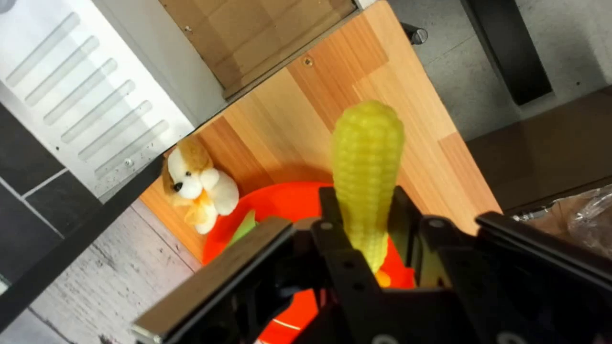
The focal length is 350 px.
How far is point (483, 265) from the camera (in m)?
0.10
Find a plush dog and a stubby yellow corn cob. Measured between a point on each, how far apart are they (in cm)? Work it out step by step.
Plush dog: pixel (191, 184), depth ≈ 25.3 cm
Stubby yellow corn cob: pixel (368, 152), depth ≈ 13.9 cm
Difference in the image plane ≈ 10.9 cm
Depth difference = 25.3 - 13.9 = 11.4 cm
Total distance = √(difference in the image plane² + depth difference²) = √(10.9² + 11.4²) = 15.8 cm
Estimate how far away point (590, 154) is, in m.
0.56
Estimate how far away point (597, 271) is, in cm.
9.6
